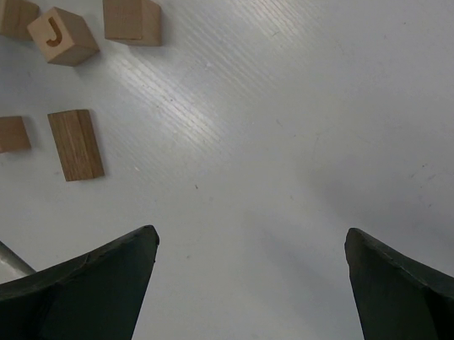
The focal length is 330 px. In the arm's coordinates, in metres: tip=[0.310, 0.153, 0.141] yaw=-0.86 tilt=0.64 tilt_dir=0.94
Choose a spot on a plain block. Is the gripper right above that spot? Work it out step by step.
Plain block: at (132, 17)
Going straight down, the gripper lands at: (283, 176)
Gap right in the image ≈ -0.105 m
Gap up in the image ≈ 0.117 m
Image right, in the arm's axes = (cos(yaw), sin(yaw)) = (cos(-0.86), sin(-0.86)) = (0.652, -0.758)
Image up, in the arm's axes = (-sin(yaw), cos(yaw)) = (0.758, 0.652)
Move = gap right × image right + gap up × image up = -0.105 × (0.652, -0.758) + 0.117 × (0.758, 0.652) = (0.020, 0.156) m
Goal = tip + move = (0.310, 0.153) + (0.020, 0.156) = (0.330, 0.309) m
Distance to move = √(0.020² + 0.156²) = 0.157 m
Lined up (within 0.02 m)? 0.157 ≥ 0.02, so no
